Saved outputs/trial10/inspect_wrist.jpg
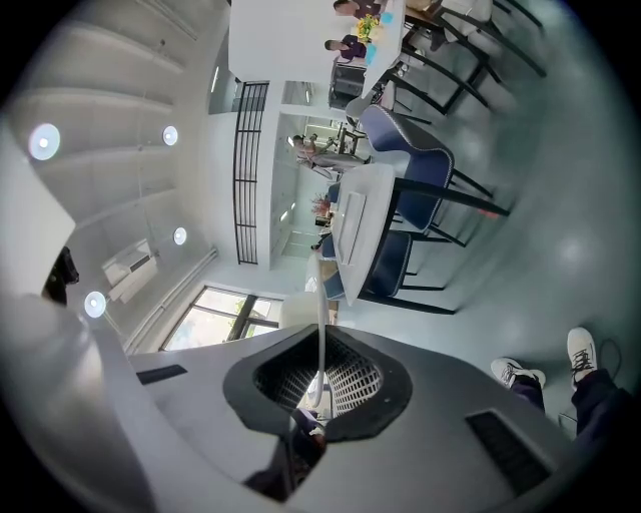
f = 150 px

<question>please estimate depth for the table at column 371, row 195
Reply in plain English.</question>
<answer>It's roughly 58 cm from the lens.</answer>
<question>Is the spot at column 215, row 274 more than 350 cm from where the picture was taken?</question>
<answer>yes</answer>
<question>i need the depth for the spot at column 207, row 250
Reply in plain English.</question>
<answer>502 cm, roughly.</answer>
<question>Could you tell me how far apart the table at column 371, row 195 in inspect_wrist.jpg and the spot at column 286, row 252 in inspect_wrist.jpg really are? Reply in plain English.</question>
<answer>Roughly 609 cm in a straight line.</answer>
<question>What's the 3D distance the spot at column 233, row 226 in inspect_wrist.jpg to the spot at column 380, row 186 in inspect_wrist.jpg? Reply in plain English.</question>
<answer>Looks like 541 cm.</answer>
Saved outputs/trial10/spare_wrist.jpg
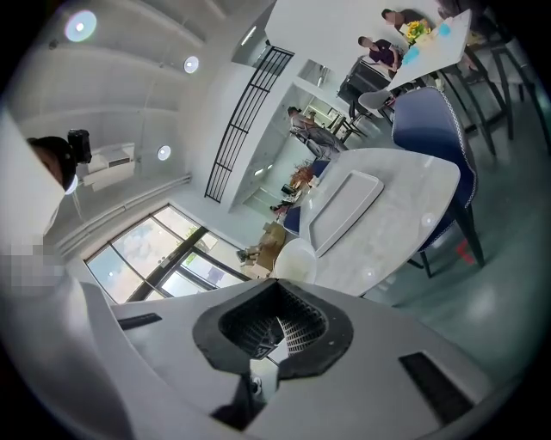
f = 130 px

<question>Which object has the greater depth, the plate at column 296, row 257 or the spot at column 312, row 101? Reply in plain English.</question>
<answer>Looks like the spot at column 312, row 101.</answer>
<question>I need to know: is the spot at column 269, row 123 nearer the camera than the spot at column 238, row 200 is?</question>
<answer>yes</answer>
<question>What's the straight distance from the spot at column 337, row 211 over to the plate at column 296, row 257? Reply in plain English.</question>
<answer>It comes to 37 cm.</answer>
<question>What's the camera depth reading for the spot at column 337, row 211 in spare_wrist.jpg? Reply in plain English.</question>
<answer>The spot at column 337, row 211 in spare_wrist.jpg sits about 55 cm away.</answer>
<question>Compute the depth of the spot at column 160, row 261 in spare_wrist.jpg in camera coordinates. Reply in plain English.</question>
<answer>Somewhere near 275 cm.</answer>
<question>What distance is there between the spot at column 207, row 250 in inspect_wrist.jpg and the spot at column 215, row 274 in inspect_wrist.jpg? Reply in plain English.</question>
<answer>~111 cm</answer>
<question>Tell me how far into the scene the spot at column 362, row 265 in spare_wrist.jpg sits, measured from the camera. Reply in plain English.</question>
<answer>Close to 30 cm.</answer>
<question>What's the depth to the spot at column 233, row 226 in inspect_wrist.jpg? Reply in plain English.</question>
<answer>476 cm.</answer>
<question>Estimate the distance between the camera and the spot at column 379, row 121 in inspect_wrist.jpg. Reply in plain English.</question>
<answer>51 cm, roughly.</answer>
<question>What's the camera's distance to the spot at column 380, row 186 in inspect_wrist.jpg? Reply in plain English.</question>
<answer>About 51 cm from the camera.</answer>
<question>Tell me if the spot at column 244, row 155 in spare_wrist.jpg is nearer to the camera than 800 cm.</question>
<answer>yes</answer>
